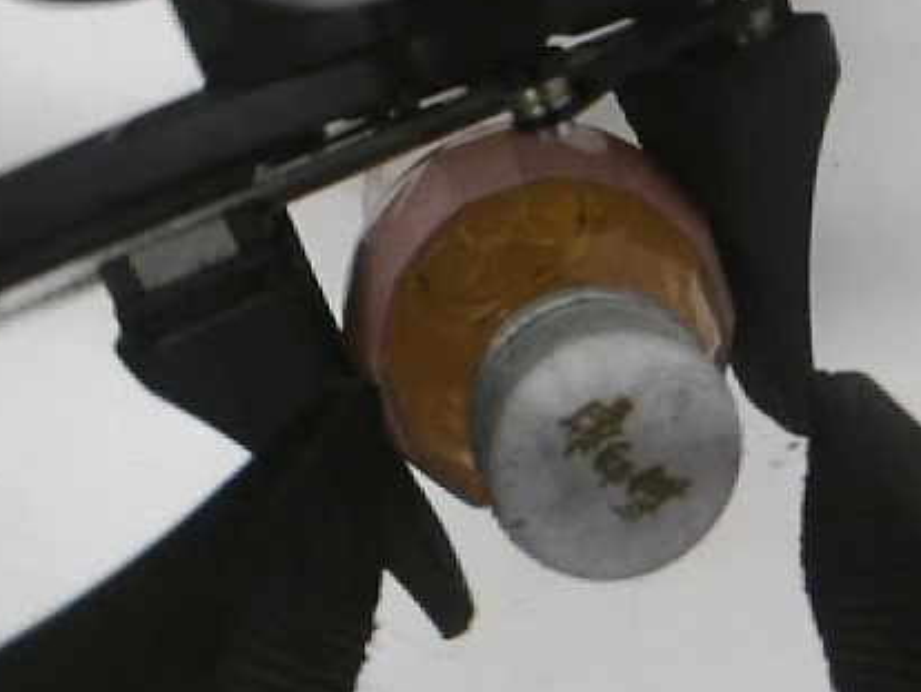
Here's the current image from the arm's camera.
* **the small round silvery-white ribbed cap at column 603, row 428 range from camera:** 115 millimeters
* **estimated width of the small round silvery-white ribbed cap at column 603, row 428:** 27 millimeters
